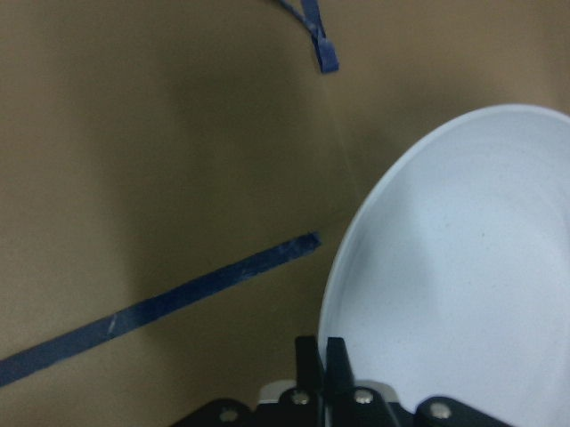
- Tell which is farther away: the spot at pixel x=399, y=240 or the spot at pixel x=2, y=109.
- The spot at pixel x=399, y=240.
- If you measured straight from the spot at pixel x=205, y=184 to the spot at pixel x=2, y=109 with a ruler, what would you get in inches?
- ~3.2 inches.
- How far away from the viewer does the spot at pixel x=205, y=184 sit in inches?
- ~7.3 inches.
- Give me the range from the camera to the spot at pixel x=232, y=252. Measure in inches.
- ~7.5 inches.
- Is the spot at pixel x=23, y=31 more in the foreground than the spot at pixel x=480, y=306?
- Yes.
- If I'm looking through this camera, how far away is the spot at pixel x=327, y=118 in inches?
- ~8.2 inches.
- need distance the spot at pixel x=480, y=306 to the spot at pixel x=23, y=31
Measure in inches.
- ~9.5 inches.
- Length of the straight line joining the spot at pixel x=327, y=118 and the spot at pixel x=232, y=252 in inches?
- ~3.2 inches.
